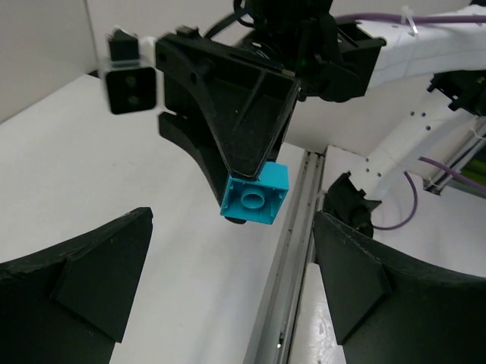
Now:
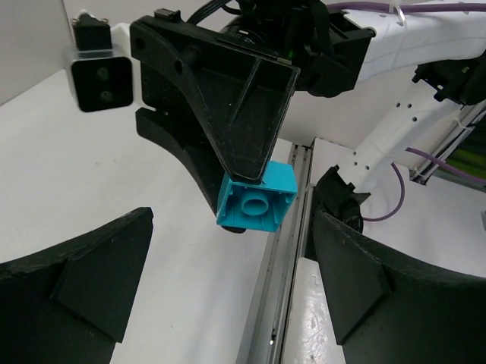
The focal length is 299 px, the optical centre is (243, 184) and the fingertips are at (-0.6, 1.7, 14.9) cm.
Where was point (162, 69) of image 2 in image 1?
[180, 79]
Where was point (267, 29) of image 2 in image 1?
[279, 40]
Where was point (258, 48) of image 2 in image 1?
[265, 61]
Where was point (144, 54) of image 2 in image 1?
[166, 67]
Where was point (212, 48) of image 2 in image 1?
[223, 61]
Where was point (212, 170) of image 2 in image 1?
[220, 169]
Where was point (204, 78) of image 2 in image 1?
[216, 88]
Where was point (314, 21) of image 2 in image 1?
[323, 33]
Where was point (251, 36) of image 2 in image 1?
[263, 47]
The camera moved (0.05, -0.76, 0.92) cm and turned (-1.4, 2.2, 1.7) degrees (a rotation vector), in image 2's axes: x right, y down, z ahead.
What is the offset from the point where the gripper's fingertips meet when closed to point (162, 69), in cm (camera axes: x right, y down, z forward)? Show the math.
In image 1: (180, 79)
Lens distortion: small
Without the rotation = (180, 79) rotated by (1.4, -2.2, -1.7) degrees = (164, 72)
Disparity in y = 72 - 69 = 3 px, too small to triangulate
Depth ~ 17.3 cm
Right of the camera = (x - centre x) * depth / focal length = (162 - 243) * 17.3 / 299 = -4.7 cm
Down from the camera = (y - centre y) * depth / focal length = (69 - 184) * 17.3 / 299 = -6.7 cm
Offset = (right, down, depth) - fingertips = (-4.7, -6.7, 17.3) - (-0.6, 1.7, 14.9) = (-4.1, -8.4, 2.4) cm
Between the fingers? no
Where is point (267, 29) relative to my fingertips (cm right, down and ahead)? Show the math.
In image 1: (279, 40)
Lens distortion: small
Without the rotation = (279, 40) rotated by (1.4, -2.2, -1.7) degrees = (263, 31)
Disparity in x = 263 - 267 = -4 px, too small to triangulate
Depth ~ 23.9 cm
Right of the camera ~ 2.0 cm
Down from the camera ~ -12.6 cm
Offset = (right, down, depth) - fingertips = (2.0, -12.6, 23.9) - (-0.6, 1.7, 14.9) = (2.6, -14.3, 9.0) cm
Between the fingers? no
